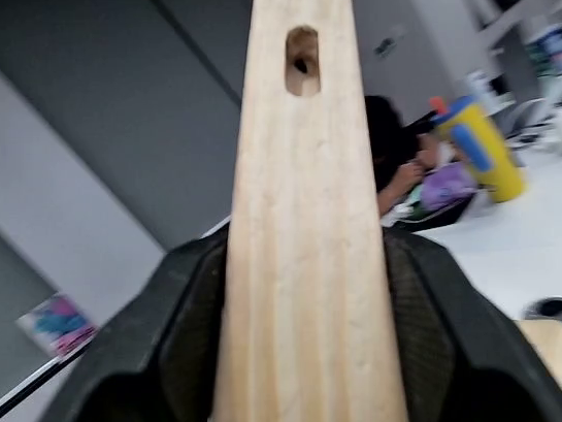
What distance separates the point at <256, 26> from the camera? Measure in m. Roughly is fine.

0.09

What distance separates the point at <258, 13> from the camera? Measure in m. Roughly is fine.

0.10

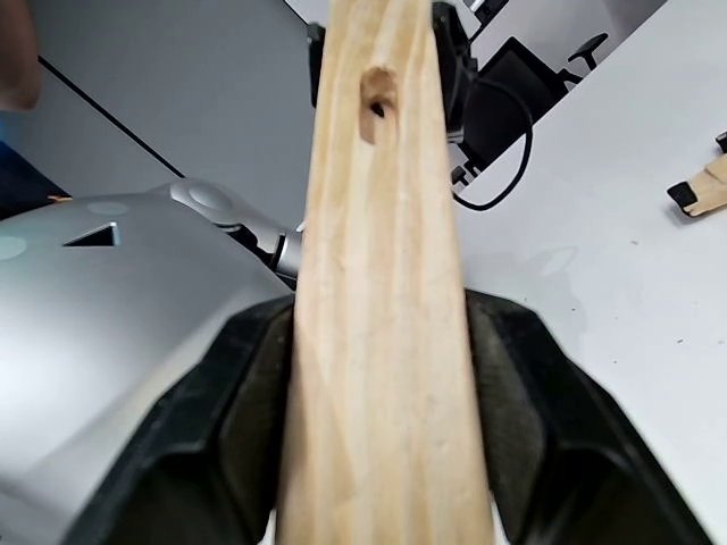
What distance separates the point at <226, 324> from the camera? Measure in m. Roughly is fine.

0.07

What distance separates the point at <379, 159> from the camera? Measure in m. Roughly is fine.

0.09

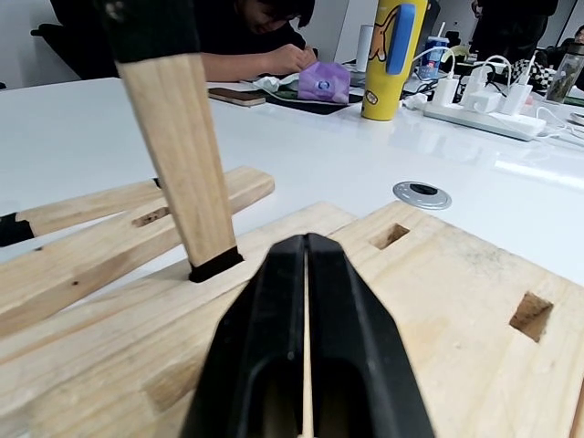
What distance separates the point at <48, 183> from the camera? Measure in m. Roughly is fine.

0.26

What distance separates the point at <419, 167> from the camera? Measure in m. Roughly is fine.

0.36

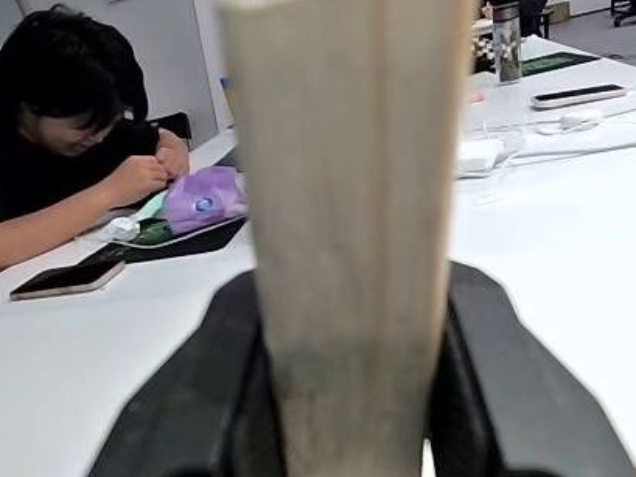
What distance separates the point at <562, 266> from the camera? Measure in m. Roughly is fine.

0.37

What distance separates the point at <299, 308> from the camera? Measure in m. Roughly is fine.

0.06

